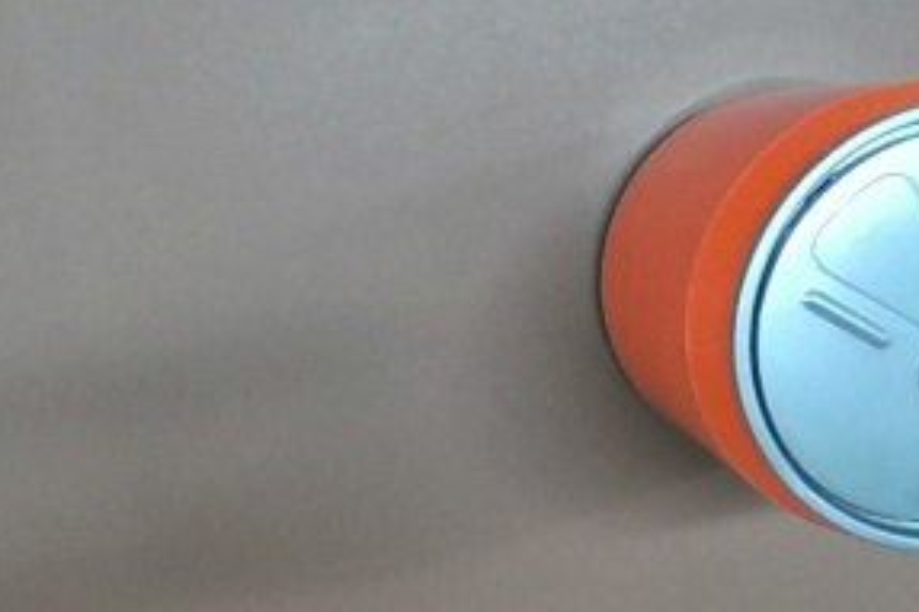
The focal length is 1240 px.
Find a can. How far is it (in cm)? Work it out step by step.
Location: (907, 296)
Opposite edges: (898, 81), (898, 546)
Size in the image = 546 - 81 = 465 px
True size ≈ 16.7 cm
Distance = focal length * true size / size in the image = 1240 * 16.7 / 465 = 44.5 cm
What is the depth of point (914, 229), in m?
0.427
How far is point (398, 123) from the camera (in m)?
0.616
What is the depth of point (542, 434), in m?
0.652
